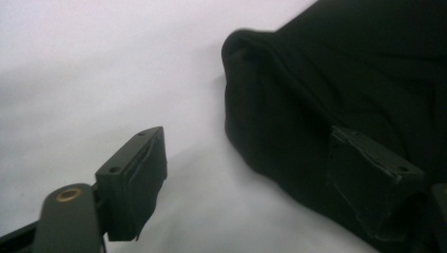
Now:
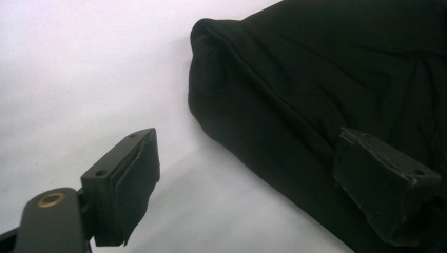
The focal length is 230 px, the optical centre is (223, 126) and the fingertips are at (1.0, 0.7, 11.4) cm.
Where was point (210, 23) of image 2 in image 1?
[249, 34]
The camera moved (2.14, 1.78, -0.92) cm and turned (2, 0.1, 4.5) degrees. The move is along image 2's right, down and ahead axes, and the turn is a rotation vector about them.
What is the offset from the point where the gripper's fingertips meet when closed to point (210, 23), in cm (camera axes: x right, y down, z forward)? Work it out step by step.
In image 1: (249, 34)
Lens distortion: small
Corrected for the turn = (249, 34) rotated by (-2, -0.1, -4.5) degrees = (241, 41)
Disparity in x = 241 − 210 = 31 px
Pixels from centre = 241 − 223 = 18 px
Depth = (focal length × move right − pixels from centre × move ahead) ÷ disparity = (230 × 2.14 − 18 × (-0.92)) ÷ 31 = (492.2 − (-16.56)) ÷ 31 = 508.76 ÷ 31 = 16.4 cm
Right of the camera = (x − centre x) × depth ÷ focal length = (210 − 223) × 16.4 ÷ 230 = -0.9 cm
Down from the camera = (y − centre y) × depth ÷ focal length = (23 − 126) × 16.4 ÷ 230 = -7.3 cm
Offset = (right, down, depth) − fingertips = (-0.9, -7.3, 16.4) − (1.0, 0.7, 11.4) = (-1.9, -8.0, 5.0) cm
Between the fingers? no
